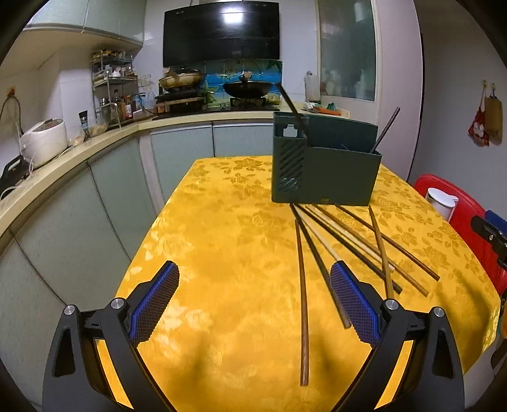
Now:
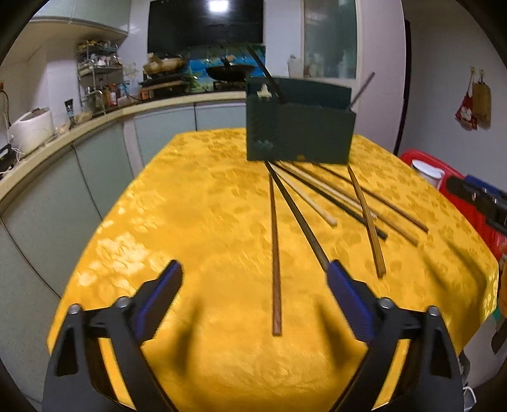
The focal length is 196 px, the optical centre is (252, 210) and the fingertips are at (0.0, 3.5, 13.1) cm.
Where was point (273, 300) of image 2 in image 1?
[302, 356]
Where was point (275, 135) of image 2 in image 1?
[301, 176]
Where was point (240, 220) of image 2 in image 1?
[270, 276]
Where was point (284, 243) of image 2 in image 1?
[312, 303]
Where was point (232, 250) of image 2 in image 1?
[265, 310]
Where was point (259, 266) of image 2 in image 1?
[290, 325]
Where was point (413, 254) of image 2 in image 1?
[423, 304]
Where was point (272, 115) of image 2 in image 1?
[298, 156]
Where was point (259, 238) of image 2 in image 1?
[289, 297]
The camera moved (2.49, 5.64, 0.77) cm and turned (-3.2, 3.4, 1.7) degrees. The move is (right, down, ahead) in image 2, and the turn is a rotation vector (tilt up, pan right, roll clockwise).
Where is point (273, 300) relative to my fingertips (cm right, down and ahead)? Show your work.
Same point in image 1: (302, 356)
Lens distortion: too large to triangulate
Depth: about 14.4 cm
Right of the camera: about 1.6 cm
Down from the camera: about 7.2 cm
From the fingertips = (right, down, depth) - fingertips = (1.6, 7.2, 14.4) - (0.0, 3.5, 13.1) = (1.6, 3.7, 1.3) cm
Would closing now pinch that exact spot? no
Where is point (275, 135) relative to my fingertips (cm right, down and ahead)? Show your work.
Same point in image 1: (301, 176)
Lens distortion: too large to triangulate
Depth: about 33.3 cm
Right of the camera: about 4.1 cm
Down from the camera: about -13.6 cm
From the fingertips = (right, down, depth) - fingertips = (4.1, -13.6, 33.3) - (0.0, 3.5, 13.1) = (4.1, -17.1, 20.2) cm
Would closing now pinch that exact spot? no
